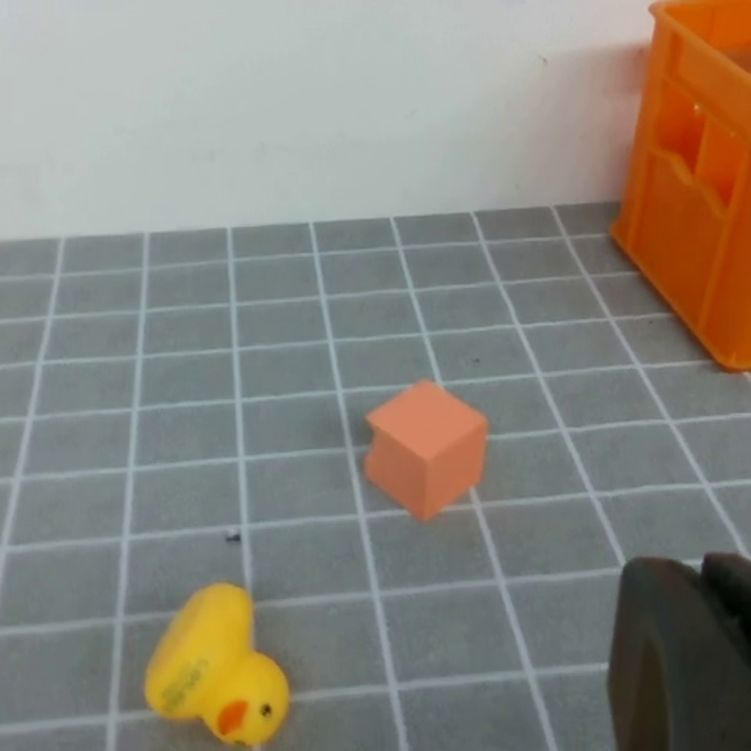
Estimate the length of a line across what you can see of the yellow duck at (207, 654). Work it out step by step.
Physical span ≈ 4.6 cm
Edge pixels: (163, 636), (288, 687)
Span in pixels = √((288 − 163)² + (687 − 636)²) = 135 px
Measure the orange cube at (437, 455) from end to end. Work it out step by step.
Physical span ≈ 5.4 cm
Edge pixels: (377, 408), (473, 484)
Span in pixels = √((473 − 377)² + (484 − 408)²) = 122 px
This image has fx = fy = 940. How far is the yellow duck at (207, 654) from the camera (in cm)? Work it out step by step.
Depth = focal length × physical span / span in pixels = 940 × 4.6 / 135 = 32.0 cm
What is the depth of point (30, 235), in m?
0.57
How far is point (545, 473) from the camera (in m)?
0.41
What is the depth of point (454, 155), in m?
0.56
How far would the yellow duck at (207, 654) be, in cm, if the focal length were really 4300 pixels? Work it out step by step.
Depth = focal length × physical span / span in pixels = 4300 × 4.6 / 135 = 146.5 cm
